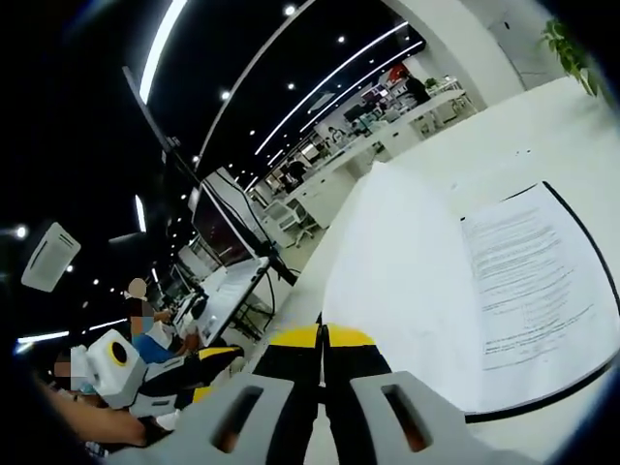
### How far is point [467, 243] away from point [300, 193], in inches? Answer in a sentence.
Between point [467, 243] and point [300, 193], the distance is 113.8 in.

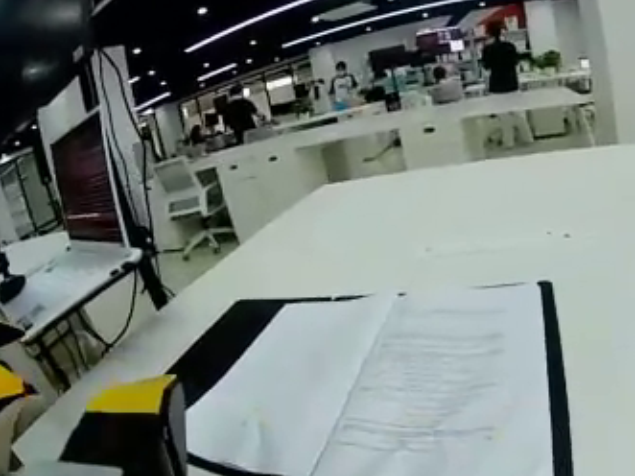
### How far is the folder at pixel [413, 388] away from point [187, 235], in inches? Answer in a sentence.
Between the folder at pixel [413, 388] and point [187, 235], the distance is 138.0 in.

